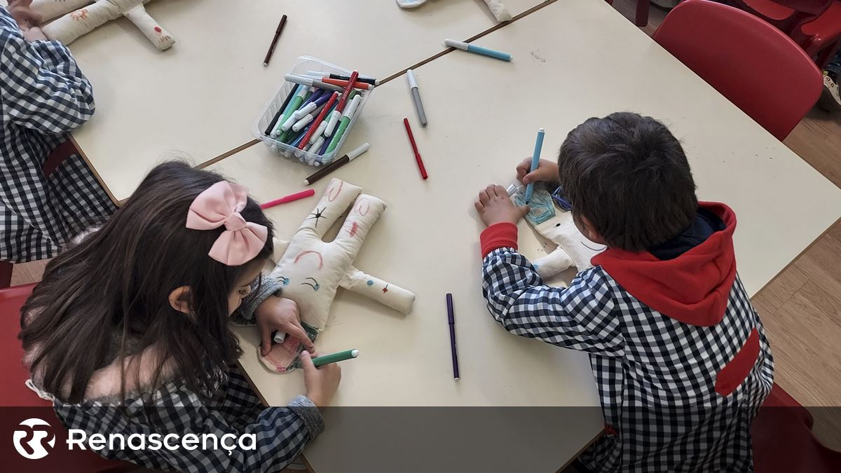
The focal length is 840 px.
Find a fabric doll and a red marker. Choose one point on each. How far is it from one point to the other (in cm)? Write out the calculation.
Fabric doll: at (329, 266), depth ≈ 123.6 cm
Red marker: at (415, 149), depth ≈ 140.3 cm
Difference in the image plane ≈ 22.7 cm
Depth difference = 140.3 − 123.6 = 16.7 cm
Straight-line distance = √(difference in the image plane² + depth difference²) = √(22.7² + 16.7²) = 28.2 cm
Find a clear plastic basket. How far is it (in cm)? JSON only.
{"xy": [281, 99], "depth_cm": 143.9}
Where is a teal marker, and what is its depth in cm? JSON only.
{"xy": [535, 162], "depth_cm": 136.7}
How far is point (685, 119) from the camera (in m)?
1.48
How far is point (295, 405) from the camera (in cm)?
114.3
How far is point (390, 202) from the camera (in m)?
1.35
